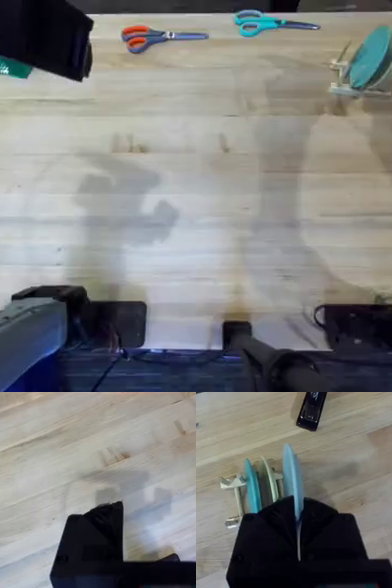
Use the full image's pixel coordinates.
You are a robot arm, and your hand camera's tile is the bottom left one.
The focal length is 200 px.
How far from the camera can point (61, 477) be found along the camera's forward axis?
53.7 centimetres

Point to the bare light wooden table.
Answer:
(130,447)

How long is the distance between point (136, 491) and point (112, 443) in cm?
14.4

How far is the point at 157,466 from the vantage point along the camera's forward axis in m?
0.520

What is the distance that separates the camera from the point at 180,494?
1.697ft

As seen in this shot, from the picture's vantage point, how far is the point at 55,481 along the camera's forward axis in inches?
21.18

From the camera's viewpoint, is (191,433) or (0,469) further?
(0,469)

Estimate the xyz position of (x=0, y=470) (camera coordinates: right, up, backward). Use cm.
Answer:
(-24.8, 5.1, -54.7)

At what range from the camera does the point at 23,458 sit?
1.780ft

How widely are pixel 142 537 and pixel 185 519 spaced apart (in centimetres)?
12.7

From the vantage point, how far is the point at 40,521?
0.542 metres

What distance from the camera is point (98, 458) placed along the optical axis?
530 millimetres

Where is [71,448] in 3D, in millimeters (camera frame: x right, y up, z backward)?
(-69, 108, -534)

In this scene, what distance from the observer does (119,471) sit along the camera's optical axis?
527mm

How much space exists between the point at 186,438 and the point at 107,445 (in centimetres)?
21.5

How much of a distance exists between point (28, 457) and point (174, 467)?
38.6 cm
